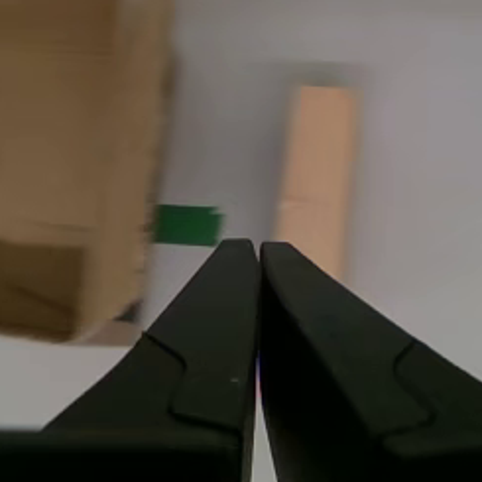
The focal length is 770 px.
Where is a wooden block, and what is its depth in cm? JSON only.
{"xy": [313, 217], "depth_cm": 42.4}
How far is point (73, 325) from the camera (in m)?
0.49
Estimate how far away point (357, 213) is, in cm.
47.8
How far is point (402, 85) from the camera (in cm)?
49.4
